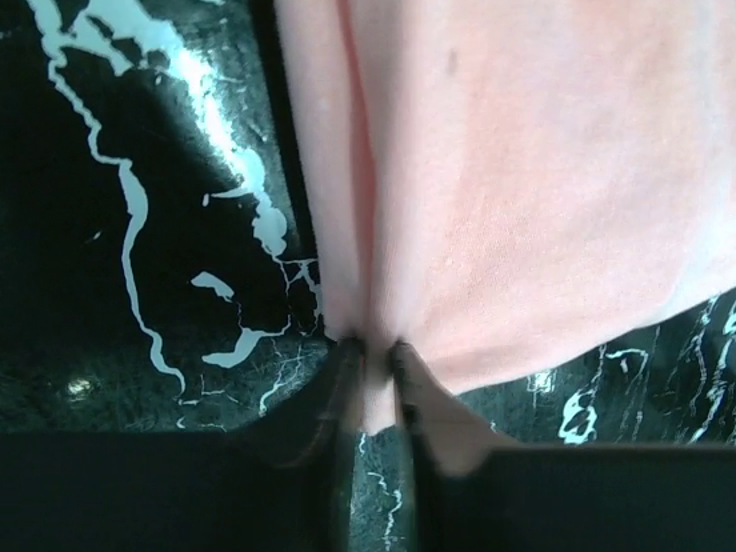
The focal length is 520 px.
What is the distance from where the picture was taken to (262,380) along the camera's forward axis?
147mm

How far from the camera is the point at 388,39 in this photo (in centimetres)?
11.0

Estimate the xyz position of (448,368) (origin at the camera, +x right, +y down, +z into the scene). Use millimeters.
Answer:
(25, 28, 157)

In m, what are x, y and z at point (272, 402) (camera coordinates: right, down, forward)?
(-0.028, 0.037, 0.152)

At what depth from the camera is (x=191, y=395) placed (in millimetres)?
138

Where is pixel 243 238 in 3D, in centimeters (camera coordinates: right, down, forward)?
(-3.0, -0.9, 12.7)

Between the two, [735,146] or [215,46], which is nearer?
[215,46]

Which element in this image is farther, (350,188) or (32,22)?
(350,188)

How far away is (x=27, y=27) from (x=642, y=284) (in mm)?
180

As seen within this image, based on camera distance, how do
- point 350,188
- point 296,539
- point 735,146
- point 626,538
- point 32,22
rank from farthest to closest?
point 735,146 → point 350,188 → point 32,22 → point 296,539 → point 626,538

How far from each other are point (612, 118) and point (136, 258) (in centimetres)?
13.5

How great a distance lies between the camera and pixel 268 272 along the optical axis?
134mm

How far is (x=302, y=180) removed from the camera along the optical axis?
0.420 feet

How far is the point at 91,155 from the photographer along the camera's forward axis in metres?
0.104

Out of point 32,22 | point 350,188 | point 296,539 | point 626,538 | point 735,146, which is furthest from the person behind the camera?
point 735,146

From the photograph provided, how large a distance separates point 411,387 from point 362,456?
89mm

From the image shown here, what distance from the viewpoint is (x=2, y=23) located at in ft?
0.295

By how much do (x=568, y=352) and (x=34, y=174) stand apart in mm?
166

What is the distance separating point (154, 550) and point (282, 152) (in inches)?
3.99

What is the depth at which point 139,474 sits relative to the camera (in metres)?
0.033

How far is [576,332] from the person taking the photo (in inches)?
6.85
